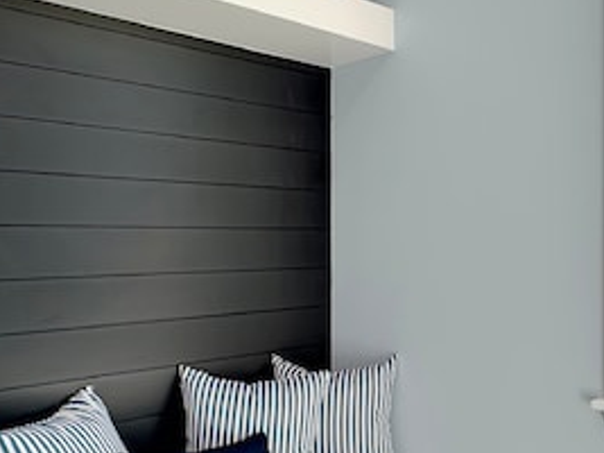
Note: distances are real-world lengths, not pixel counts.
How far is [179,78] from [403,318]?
3.33 ft

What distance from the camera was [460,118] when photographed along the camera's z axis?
78.8 inches

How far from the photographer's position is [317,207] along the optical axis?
2.45 m

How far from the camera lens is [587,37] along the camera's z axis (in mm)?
1692

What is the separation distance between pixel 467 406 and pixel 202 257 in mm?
934

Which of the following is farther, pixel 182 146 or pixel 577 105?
pixel 182 146

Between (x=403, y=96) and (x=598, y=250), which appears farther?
(x=403, y=96)

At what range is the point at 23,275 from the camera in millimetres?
1831

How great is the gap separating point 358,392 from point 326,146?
89 cm

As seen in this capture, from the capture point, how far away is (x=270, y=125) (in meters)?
2.31

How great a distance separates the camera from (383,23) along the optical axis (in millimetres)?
2171

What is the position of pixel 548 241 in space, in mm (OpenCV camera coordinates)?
(675, 41, 1763)

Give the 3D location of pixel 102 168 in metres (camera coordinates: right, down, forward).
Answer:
(-0.54, -0.15, 1.97)

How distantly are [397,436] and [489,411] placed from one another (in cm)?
39

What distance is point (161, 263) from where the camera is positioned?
6.78ft

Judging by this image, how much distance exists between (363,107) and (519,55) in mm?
625

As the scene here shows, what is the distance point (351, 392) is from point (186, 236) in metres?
0.71

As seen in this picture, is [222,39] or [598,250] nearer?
[598,250]

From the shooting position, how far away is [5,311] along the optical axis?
1.80 meters

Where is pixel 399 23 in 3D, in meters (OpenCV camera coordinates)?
(0.32, -0.65, 2.19)

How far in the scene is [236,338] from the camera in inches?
87.2
